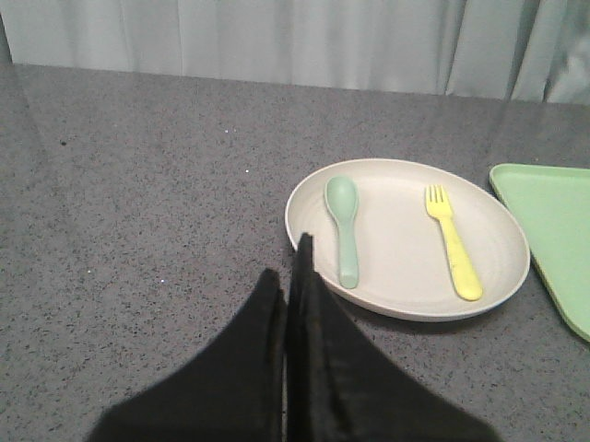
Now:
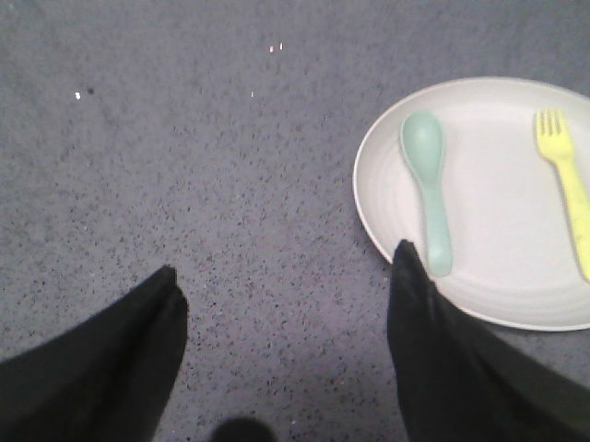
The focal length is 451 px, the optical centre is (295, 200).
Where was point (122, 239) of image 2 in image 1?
[74, 251]
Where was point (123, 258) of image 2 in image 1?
[74, 265]
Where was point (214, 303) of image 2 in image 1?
[154, 302]
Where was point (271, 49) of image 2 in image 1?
[226, 131]
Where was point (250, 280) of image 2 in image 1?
[189, 286]
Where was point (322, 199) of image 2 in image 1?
[258, 233]
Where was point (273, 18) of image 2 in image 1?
[230, 112]
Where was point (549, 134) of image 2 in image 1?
[435, 202]
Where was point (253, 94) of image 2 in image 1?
[207, 158]
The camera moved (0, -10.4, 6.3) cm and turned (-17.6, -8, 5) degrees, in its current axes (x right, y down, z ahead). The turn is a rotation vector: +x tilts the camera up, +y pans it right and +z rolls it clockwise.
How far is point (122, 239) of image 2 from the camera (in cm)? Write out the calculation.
Match in image 1: (74, 251)
Lens distortion: small
Corrected for the turn = (74, 251) rotated by (17.6, 8, -5) degrees = (146, 128)
Shift in y = 128 - 239 = -111 px
Pixels from centre = 128 - 200 = -72 px
Depth = (focal length × move down - pixels from centre × move ahead) / shift = (451 × (-10.4) - (-72) × 6.3) / (-111) = (-4690.4 - (-453.6)) / (-111) = -4236.8 / (-111) = 38.2 cm
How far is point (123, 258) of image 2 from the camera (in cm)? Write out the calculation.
Match in image 1: (74, 265)
Lens distortion: small
Corrected for the turn = (74, 265) rotated by (17.6, 8, -5) degrees = (148, 141)
Shift in y = 141 - 258 = -117 px
Pixels from centre = 141 - 200 = -59 px
Depth = (focal length × move down - pixels from centre × move ahead) / shift = (451 × (-10.4) - (-59) × 6.3) / (-117) = (-4690.4 - (-371.7)) / (-117) = -4318.7 / (-117) = 36.9 cm
